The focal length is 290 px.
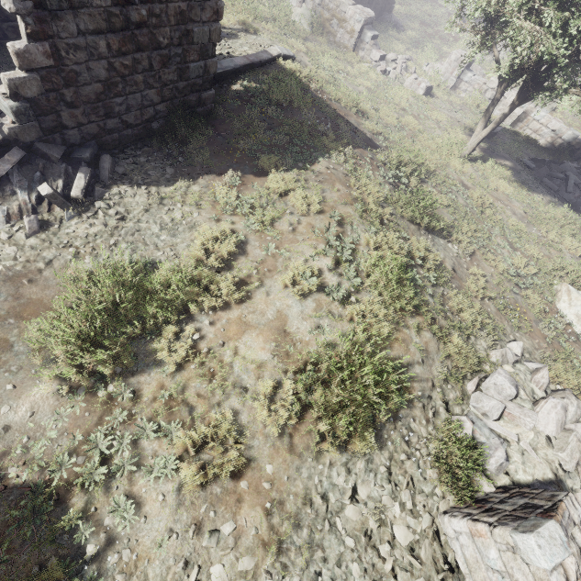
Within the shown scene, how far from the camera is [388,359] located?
503 cm

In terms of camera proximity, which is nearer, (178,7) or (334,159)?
(178,7)

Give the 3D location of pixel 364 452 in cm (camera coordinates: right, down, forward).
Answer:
(116, 253, 458)

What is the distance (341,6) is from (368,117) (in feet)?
34.3

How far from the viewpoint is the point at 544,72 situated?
1006 cm

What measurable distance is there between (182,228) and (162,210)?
2.41 feet

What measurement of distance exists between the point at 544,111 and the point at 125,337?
83.6 feet

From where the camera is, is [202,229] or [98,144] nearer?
[202,229]

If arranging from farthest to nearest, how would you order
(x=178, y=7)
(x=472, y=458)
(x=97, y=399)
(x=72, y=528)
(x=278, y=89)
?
1. (x=278, y=89)
2. (x=178, y=7)
3. (x=472, y=458)
4. (x=97, y=399)
5. (x=72, y=528)

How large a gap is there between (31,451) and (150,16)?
8.25 metres

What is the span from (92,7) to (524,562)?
34.5 feet

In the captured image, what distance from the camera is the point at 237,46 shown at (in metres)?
12.4

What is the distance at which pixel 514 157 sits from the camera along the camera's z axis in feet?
51.0

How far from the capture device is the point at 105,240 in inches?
239

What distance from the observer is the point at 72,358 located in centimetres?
468

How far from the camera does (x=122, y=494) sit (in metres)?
3.81

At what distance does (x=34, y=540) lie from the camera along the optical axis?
11.3 ft

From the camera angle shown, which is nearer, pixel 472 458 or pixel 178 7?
pixel 472 458

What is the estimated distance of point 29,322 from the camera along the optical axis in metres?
4.80

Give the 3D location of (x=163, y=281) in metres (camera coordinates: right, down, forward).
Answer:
(-2.36, -0.17, 5.47)

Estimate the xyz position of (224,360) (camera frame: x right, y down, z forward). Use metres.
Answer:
(-1.13, 1.20, 5.01)

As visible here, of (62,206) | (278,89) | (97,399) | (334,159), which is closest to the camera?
(97,399)

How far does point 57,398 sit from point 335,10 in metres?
24.1
